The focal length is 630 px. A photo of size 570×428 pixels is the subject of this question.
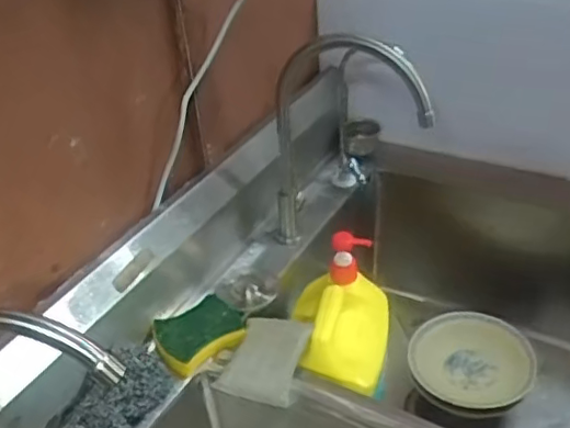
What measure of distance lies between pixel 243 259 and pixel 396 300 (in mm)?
388

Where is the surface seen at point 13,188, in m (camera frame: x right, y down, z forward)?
(-0.289, -0.027, 0.674)

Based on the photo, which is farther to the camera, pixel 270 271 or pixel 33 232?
pixel 270 271

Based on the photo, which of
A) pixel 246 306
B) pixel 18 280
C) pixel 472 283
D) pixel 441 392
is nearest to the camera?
pixel 18 280

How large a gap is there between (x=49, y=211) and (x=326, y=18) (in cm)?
76.7

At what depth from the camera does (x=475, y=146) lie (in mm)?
1487

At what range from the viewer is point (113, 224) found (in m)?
0.777

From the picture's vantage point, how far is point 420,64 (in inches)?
52.58

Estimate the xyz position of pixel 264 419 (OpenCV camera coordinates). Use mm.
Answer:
(-24, 241, 742)

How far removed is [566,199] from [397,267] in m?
0.339

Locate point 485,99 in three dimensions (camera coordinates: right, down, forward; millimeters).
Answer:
(417, -239, 1325)

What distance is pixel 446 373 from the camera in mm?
986

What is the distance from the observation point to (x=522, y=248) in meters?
1.072

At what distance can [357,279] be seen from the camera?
2.989 feet

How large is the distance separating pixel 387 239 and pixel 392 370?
0.810 feet

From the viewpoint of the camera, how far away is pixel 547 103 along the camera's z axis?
1300 mm

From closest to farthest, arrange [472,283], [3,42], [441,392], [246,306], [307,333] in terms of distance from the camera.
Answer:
1. [3,42]
2. [307,333]
3. [246,306]
4. [441,392]
5. [472,283]

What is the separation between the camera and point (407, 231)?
1148mm

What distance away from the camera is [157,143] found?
0.812 m

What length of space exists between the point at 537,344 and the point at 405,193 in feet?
1.094

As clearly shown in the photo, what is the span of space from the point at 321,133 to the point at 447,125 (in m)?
0.495

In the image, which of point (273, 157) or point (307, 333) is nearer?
point (307, 333)
